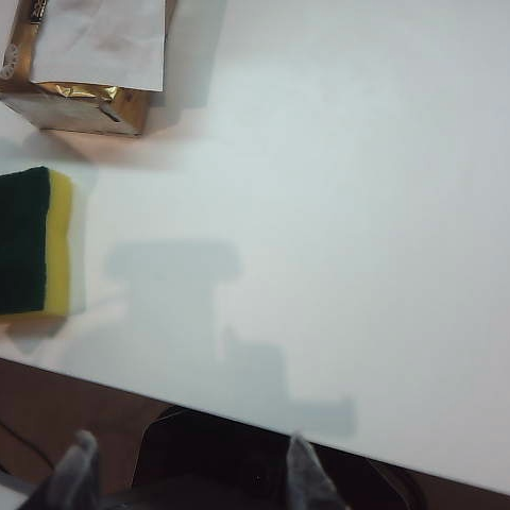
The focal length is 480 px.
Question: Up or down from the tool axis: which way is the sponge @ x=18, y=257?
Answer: It's down.

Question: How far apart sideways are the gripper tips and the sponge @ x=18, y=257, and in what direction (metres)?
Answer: For the sponge @ x=18, y=257: 0.15 m left.

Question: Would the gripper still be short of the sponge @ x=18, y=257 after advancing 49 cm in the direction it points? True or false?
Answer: false

